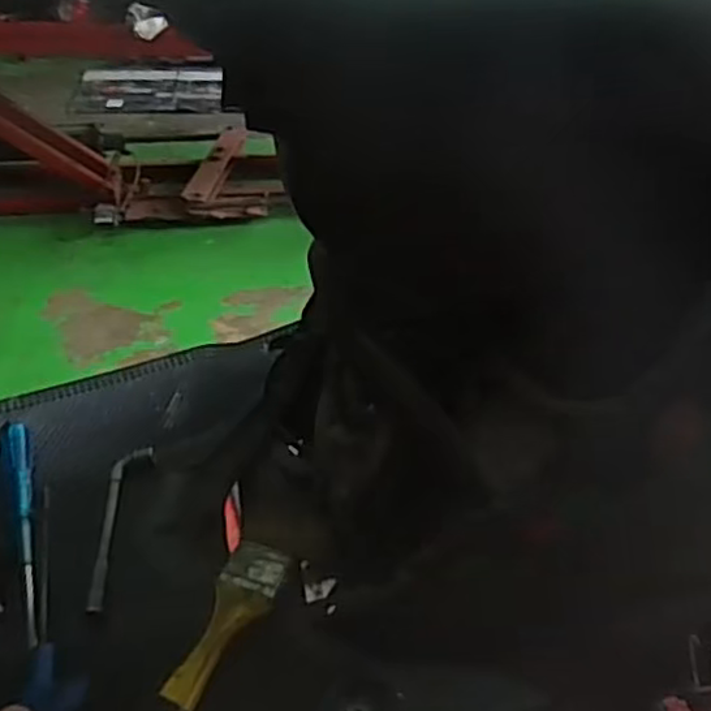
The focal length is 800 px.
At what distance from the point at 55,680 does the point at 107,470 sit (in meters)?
0.175

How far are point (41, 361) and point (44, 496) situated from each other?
891 mm

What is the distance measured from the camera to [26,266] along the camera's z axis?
70.66 inches

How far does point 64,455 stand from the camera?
0.685m

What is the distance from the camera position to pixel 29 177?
6.882ft

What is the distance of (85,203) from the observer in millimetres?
1977

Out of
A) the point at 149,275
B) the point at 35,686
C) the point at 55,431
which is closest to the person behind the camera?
the point at 35,686

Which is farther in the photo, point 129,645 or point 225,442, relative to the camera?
point 225,442

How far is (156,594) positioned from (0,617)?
103 millimetres

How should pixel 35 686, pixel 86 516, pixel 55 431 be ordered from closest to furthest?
1. pixel 35 686
2. pixel 86 516
3. pixel 55 431

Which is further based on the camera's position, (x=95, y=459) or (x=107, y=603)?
(x=95, y=459)

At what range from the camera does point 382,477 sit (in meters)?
0.545

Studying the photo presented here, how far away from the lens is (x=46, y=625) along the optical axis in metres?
0.567

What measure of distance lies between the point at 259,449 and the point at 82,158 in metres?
1.550

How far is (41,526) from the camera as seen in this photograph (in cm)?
63.1

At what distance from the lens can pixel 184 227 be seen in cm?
191.3

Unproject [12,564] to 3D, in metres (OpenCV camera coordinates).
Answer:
(-0.247, 0.148, 0.609)

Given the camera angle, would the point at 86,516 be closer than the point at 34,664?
No

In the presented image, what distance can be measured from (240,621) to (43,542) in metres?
0.173

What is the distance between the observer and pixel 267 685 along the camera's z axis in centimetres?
54.1

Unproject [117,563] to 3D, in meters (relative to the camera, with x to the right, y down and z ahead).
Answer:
(-0.171, 0.148, 0.608)

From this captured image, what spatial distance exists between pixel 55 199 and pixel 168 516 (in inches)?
61.53

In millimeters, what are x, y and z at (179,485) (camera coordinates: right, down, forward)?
(-141, 101, 665)
